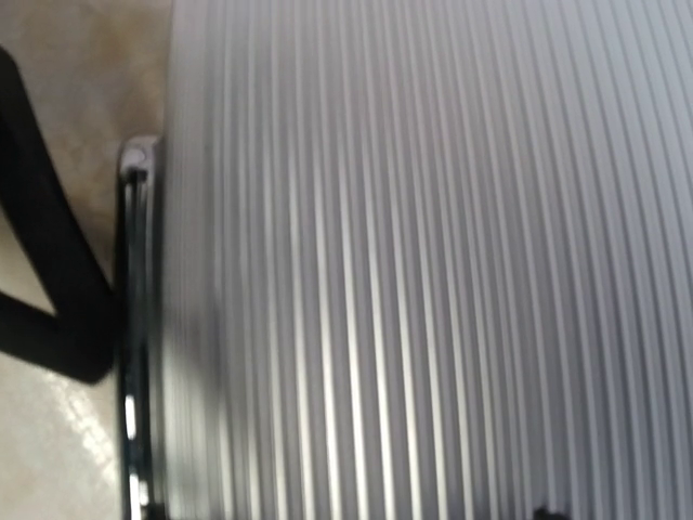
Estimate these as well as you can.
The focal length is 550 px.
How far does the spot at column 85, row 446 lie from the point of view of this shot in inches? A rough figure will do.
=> around 6 inches
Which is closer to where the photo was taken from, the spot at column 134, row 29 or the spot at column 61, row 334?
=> the spot at column 61, row 334
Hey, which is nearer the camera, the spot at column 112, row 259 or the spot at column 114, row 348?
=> the spot at column 114, row 348
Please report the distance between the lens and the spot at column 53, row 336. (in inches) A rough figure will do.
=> around 4 inches
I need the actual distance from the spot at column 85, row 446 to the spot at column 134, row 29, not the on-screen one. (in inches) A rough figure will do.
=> around 5 inches
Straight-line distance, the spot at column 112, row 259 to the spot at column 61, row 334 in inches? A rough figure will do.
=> around 2 inches
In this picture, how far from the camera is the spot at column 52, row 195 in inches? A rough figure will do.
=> around 4 inches
